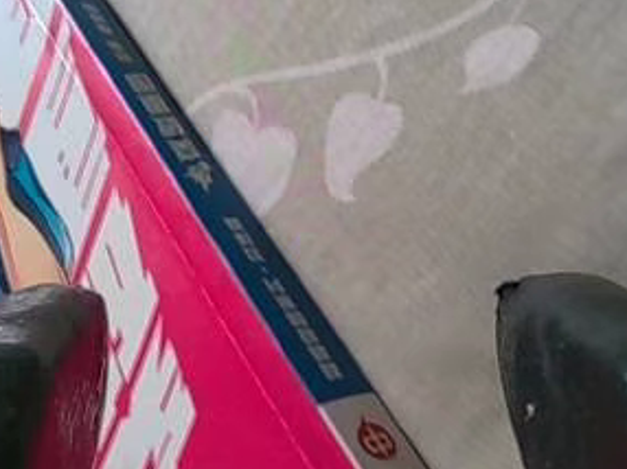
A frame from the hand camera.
Prompt: What's the camera's distance to the spot at pixel 290,145?
A) 135mm B) 203mm C) 89mm D) 305mm
Response: A

Prompt: Does the spot at pixel 134,421 fall at a range of less than 230mm from the camera?
A) Yes B) No
Response: A

Prompt: the depth at the spot at pixel 457,301?
A) 52mm B) 111mm
Response: B

Prompt: Report the point-to-point distance between the spot at pixel 595,286 and the spot at pixel 290,145.
A) 28mm B) 56mm C) 39mm
Response: B

Prompt: The spot at pixel 356,233 nearer to the lens than the spot at pixel 595,286?
A) No B) Yes
Response: A

Prompt: Q: distance between the spot at pixel 356,233 and the spot at pixel 617,79?
A) 69mm B) 41mm
Response: B

Prompt: Range to the spot at pixel 617,79?
A) 22mm B) 100mm C) 47mm D) 213mm
Response: B

Prompt: How much distance separates the camera from the spot at pixel 516,18?
A) 65mm B) 109mm
Response: B

